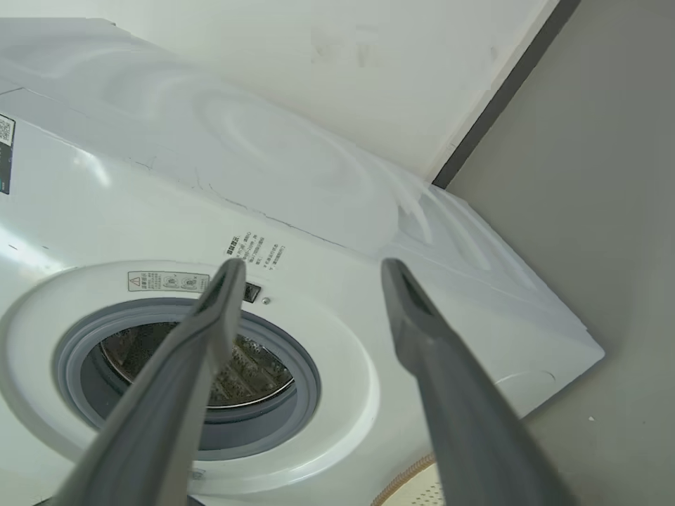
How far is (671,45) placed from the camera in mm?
543

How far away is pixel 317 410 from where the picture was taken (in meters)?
0.50

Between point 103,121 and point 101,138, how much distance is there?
3.8 centimetres

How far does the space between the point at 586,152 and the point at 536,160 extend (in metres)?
0.11

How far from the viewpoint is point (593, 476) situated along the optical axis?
1.477 ft

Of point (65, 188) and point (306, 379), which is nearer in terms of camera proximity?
point (65, 188)

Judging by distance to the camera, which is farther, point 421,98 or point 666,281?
point 421,98

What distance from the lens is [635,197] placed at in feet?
1.73

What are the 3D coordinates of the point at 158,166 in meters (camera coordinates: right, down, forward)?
(-0.148, -0.072, 0.274)

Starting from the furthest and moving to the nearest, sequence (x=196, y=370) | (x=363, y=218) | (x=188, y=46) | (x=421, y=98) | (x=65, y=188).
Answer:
(x=421, y=98), (x=188, y=46), (x=363, y=218), (x=65, y=188), (x=196, y=370)

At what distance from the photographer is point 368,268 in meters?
0.34

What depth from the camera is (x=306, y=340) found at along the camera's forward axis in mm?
417

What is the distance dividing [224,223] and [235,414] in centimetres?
45.2

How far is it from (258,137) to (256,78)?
0.41 metres

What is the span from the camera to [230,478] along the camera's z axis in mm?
583

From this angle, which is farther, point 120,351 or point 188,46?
point 188,46

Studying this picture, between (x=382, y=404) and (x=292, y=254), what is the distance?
0.875ft

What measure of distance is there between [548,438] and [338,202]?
18.01 inches

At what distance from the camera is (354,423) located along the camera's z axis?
0.52 metres

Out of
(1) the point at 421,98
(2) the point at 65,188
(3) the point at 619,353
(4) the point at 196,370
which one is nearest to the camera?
(4) the point at 196,370

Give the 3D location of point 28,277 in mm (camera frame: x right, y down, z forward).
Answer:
(-296, 23, 303)

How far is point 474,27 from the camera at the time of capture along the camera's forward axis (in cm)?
76.2

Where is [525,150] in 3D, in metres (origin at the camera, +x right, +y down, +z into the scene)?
(0.402, -0.221, 0.765)
